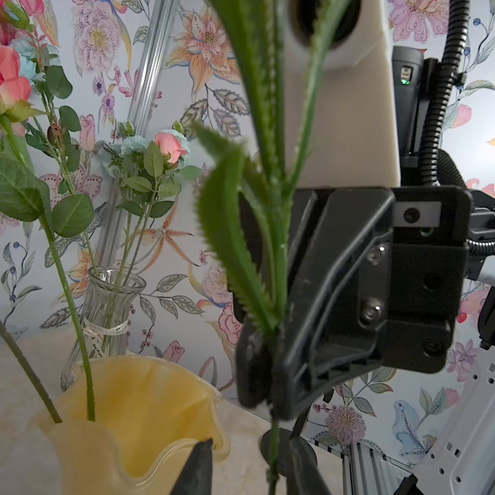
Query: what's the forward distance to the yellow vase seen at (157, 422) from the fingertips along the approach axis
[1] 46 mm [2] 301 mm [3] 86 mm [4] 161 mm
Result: 4
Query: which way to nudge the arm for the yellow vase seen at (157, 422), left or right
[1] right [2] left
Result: 2
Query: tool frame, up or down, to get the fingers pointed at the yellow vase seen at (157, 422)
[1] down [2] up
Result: 1
